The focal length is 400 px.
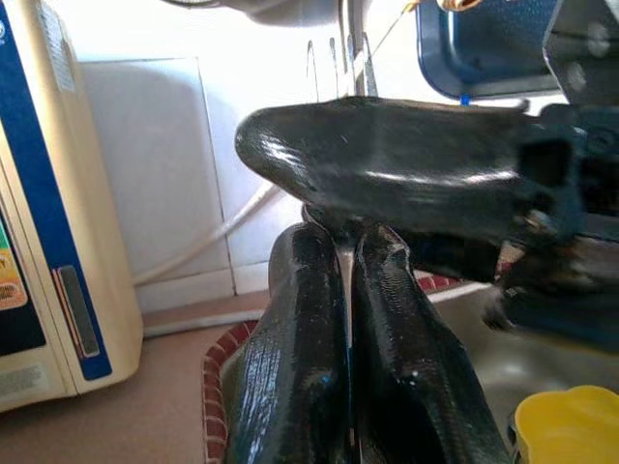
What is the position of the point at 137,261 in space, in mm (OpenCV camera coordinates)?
(-198, 32, 438)

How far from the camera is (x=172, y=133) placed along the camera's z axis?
427mm

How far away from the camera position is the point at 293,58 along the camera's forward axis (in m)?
0.455

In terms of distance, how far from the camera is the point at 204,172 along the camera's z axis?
0.444m

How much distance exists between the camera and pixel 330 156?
81 millimetres

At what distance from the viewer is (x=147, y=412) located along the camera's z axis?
29.3 cm

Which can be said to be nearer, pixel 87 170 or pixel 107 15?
pixel 87 170

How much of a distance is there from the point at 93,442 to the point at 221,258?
233 mm

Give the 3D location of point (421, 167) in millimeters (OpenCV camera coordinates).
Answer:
(21, -13, 74)

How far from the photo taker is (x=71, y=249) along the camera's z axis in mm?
261

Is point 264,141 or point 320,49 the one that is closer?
point 264,141

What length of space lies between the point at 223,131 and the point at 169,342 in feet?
0.777

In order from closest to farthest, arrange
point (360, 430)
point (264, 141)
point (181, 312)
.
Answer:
point (360, 430) < point (264, 141) < point (181, 312)

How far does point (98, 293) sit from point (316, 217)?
0.799 feet

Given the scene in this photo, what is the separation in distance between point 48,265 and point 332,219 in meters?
0.247

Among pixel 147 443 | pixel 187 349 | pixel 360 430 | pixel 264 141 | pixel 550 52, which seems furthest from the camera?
pixel 187 349

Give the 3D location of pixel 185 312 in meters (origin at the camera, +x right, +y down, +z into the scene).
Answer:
(-0.147, 0.092, 0.445)

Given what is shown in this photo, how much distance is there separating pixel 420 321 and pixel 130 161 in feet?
1.395

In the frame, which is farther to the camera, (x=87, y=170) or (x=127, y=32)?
(x=127, y=32)

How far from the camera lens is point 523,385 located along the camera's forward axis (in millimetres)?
473

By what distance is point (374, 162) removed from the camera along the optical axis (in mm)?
77

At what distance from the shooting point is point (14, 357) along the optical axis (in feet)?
0.857

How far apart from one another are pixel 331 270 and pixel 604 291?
5.7 cm
